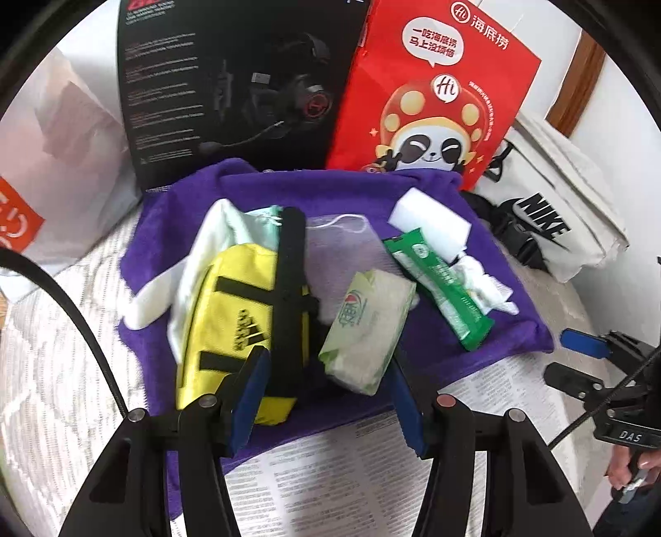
[INFO] viewer distance to the black headset box @ (231, 83): 0.149m
[INFO] closest to lens, the red panda bag @ (430, 91) or the yellow pouch @ (231, 314): the yellow pouch
[INFO] which nearer the spot at pixel (500, 217) vs the white sponge block @ (430, 223): the white sponge block @ (430, 223)
[INFO] nearest to cam (the purple towel @ (490, 351)|the green wipes packet @ (442, 285)): the purple towel
[INFO] the crumpled white tissue @ (487, 285) distance to camera: 0.206m
